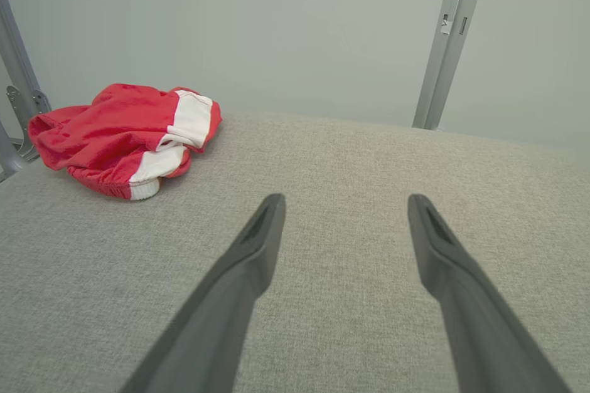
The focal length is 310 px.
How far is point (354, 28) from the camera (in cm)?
66.5
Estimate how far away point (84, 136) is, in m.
0.268
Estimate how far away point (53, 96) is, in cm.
77.6
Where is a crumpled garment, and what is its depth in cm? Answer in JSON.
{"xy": [123, 134], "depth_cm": 26.0}
